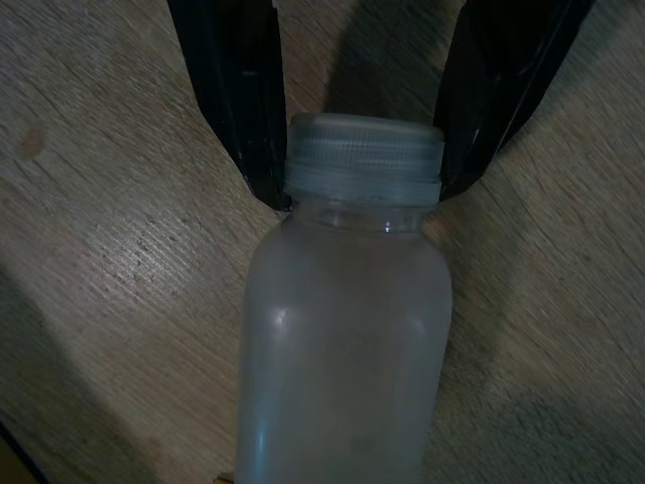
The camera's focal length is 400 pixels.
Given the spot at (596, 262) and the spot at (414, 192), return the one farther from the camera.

Of the spot at (596, 262) and the spot at (414, 192), the one farther from the camera is the spot at (596, 262).

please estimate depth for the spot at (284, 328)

The camera sees the spot at (284, 328) at a depth of 90 millimetres.

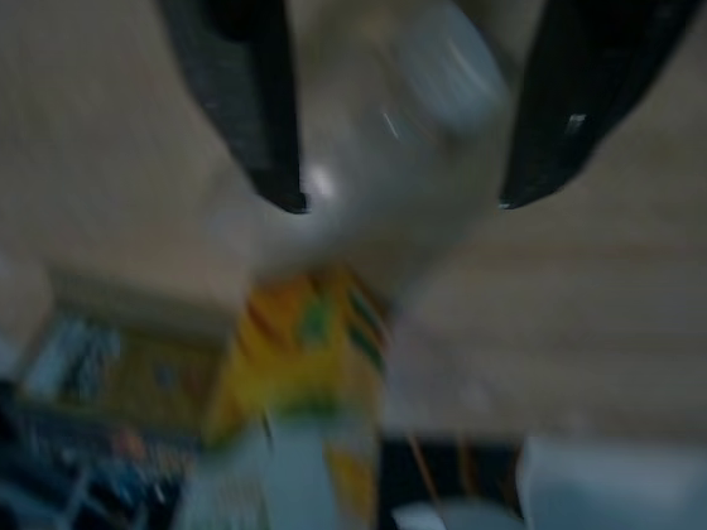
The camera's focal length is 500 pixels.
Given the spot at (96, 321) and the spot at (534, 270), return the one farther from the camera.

Of the spot at (96, 321) and the spot at (534, 270), the one farther from the camera is the spot at (96, 321).

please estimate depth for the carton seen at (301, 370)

The camera sees the carton seen at (301, 370) at a depth of 256 millimetres.

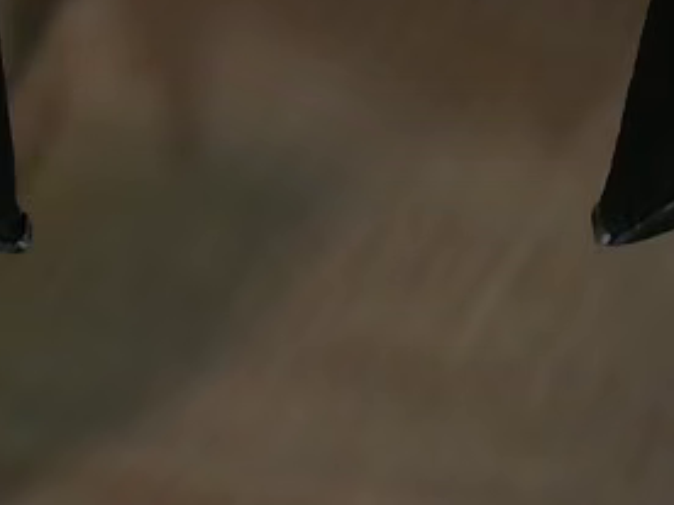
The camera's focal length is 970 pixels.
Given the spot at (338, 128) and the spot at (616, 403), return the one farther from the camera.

Of the spot at (338, 128) and the spot at (616, 403), the one farther from the camera is the spot at (616, 403).

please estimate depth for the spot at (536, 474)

The camera sees the spot at (536, 474) at a depth of 273 millimetres.

